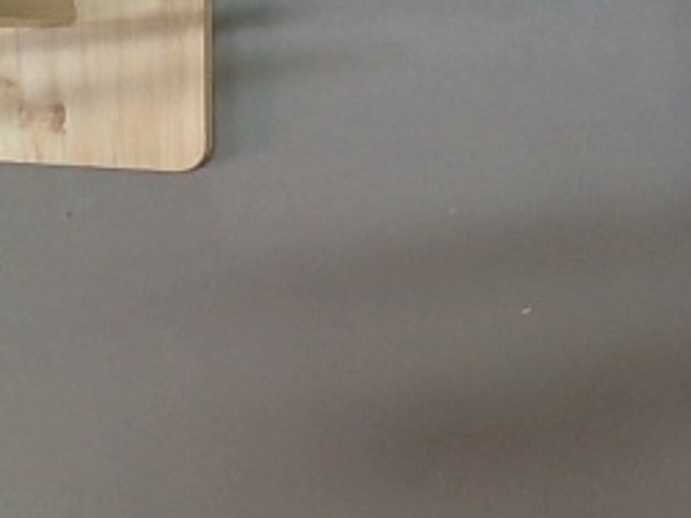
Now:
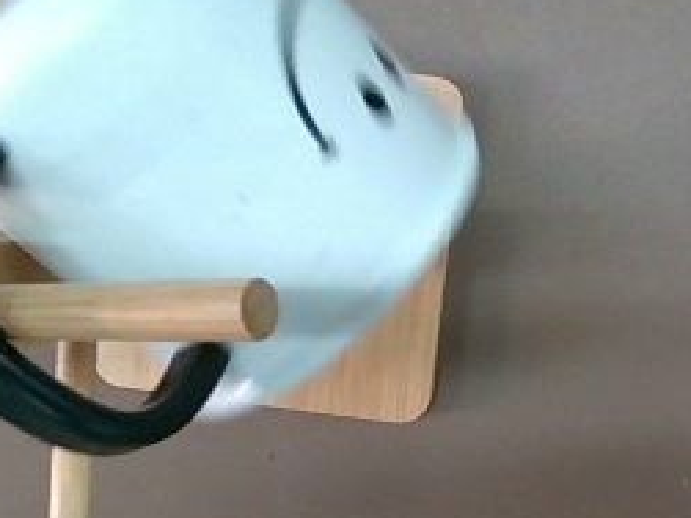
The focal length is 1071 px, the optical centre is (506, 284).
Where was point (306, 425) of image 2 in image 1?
[97, 182]
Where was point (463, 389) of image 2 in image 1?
[238, 137]
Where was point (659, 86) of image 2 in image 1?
out of view
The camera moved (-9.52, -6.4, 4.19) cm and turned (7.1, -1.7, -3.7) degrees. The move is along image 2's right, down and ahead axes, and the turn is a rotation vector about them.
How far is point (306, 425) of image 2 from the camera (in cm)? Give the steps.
In image 1: (97, 182)
Lens distortion: small
Corrected for the turn = (97, 182) rotated by (-7.1, 1.7, 3.7) degrees = (138, 291)
Shift in x = 138 - 306 = -168 px
Pixels from centre = 138 - 506 = -368 px
Depth = (focal length * move right - pixels from centre * move ahead) / shift = (1071 * (-9.52) - (-368) * 4.19) / (-168) = (-10195.92 - (-1541.92)) / (-168) = -8654 / (-168) = 51.5 cm
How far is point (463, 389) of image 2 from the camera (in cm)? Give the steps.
In image 1: (238, 137)
Lens distortion: small
Corrected for the turn = (238, 137) rotated by (-7.1, 1.7, 3.7) degrees = (280, 255)
Shift in x = 280 - 463 = -183 px
Pixels from centre = 280 - 506 = -226 px
Depth = (focal length * move right - pixels from centre * move ahead) / shift = (1071 * (-9.52) - (-226) * 4.19) / (-183) = (-10195.92 - (-946.94)) / (-183) = -9248.98 / (-183) = 50.5 cm
